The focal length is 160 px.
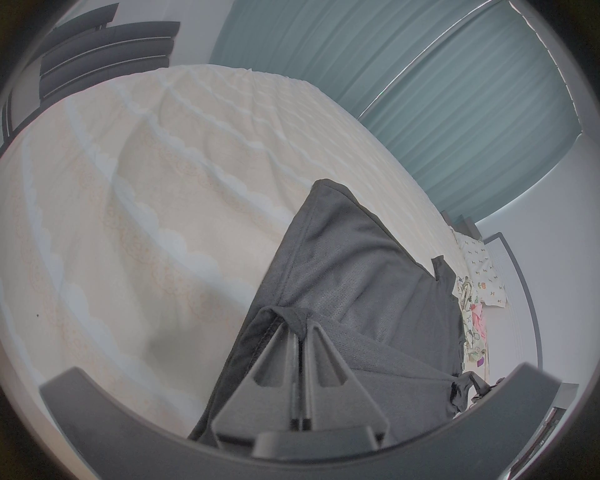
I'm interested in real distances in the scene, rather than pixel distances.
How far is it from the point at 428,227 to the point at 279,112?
635mm

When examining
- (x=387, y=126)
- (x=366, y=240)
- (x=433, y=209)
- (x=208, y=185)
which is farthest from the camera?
(x=387, y=126)

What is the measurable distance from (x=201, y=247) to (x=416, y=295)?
29.2cm

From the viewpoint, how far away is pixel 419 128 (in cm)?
97.1

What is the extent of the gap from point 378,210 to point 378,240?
11.3 centimetres

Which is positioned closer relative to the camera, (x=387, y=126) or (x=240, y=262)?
(x=240, y=262)

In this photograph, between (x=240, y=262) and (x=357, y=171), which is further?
(x=357, y=171)

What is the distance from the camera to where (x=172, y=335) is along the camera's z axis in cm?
6.9

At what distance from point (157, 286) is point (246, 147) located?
17.6 centimetres

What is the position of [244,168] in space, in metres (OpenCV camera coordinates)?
(-0.058, -0.076, 0.159)

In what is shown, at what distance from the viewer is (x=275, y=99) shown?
12.67 inches

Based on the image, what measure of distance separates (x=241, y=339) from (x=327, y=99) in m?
1.111

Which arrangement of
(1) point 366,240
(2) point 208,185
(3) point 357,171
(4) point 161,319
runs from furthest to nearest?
(3) point 357,171
(1) point 366,240
(2) point 208,185
(4) point 161,319

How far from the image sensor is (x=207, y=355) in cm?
7.4

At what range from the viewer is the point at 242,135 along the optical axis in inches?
7.37

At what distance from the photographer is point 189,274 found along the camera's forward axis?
0.297ft

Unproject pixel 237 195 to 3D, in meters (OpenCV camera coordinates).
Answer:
(-0.056, -0.041, 0.139)

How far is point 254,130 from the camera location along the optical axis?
0.677 ft

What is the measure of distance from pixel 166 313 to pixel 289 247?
0.328 feet

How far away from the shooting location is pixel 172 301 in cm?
7.8

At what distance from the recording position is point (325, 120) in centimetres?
43.2

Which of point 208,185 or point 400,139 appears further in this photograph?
point 400,139

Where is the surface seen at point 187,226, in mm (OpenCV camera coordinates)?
(-82, -10, 103)
